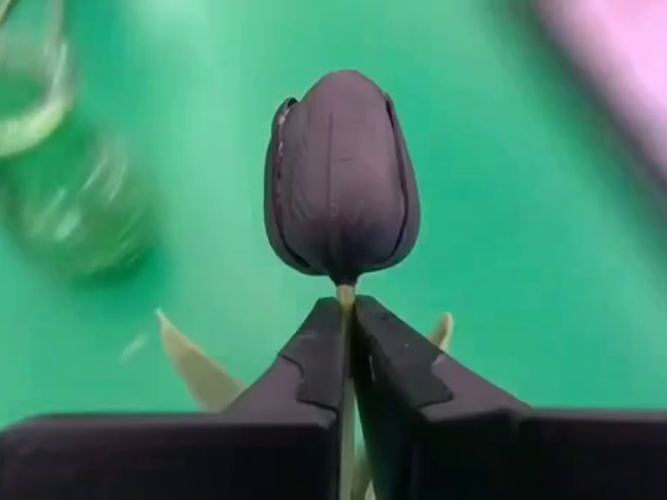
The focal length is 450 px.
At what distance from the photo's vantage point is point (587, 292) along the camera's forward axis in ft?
1.10

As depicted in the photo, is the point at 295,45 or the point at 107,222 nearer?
the point at 107,222

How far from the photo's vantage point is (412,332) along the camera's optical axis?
0.09 metres

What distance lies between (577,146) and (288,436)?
1.414 ft

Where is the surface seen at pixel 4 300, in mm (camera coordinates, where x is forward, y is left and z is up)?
(242, 188, -29)

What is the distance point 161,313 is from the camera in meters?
0.26

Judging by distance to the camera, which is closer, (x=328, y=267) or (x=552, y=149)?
(x=328, y=267)

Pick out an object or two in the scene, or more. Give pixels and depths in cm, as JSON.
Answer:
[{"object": "black tulip", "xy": [341, 175], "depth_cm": 10.1}]

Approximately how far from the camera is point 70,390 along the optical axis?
0.758 ft

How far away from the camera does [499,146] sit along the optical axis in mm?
379

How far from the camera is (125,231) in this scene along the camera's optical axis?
0.23 metres

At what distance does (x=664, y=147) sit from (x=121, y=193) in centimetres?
45.1

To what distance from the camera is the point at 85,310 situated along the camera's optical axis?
0.25 m

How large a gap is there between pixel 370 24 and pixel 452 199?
0.616 feet

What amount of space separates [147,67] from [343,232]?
0.31m

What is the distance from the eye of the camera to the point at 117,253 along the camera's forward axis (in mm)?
223

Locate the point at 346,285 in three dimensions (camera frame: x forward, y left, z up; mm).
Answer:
(106, -3, -8)

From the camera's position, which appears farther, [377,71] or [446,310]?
[377,71]
